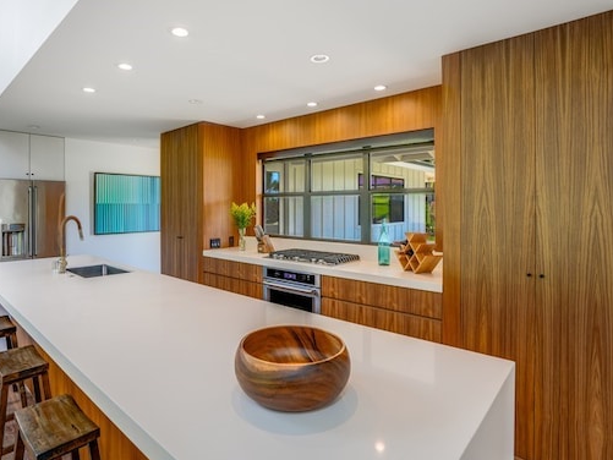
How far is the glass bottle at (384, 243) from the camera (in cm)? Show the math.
Edges: (383, 220), (383, 266)
Actual size: about 36.8 cm
Apparent size = 266 - 220 = 46 px
Focal length: about 370 px
Depth = focal length * actual size / apparent size = 370 * 36.8 / 46 = 296.0 cm
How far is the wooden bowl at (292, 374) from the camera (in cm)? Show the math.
Edges: (234, 367), (351, 367)
Actual size: about 28.1 cm
Apparent size = 351 - 234 = 117 px
Depth = focal length * actual size / apparent size = 370 * 28.1 / 117 = 88.9 cm
